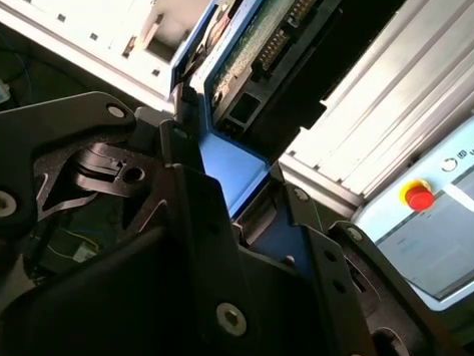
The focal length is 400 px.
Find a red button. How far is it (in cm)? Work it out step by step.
Position in the image: (419, 198)
Endpoints: (410, 189), (429, 208)
Size in the image = √((429 − 410)² + (208 − 189)²) = 27 px
Real size ≈ 3.2 cm
Distance = focal length × real size ÷ size in the image = 400 × 3.2 ÷ 27 = 47.4 cm
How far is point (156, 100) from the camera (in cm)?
47.5
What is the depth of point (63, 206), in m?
0.103
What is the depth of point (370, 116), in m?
0.474
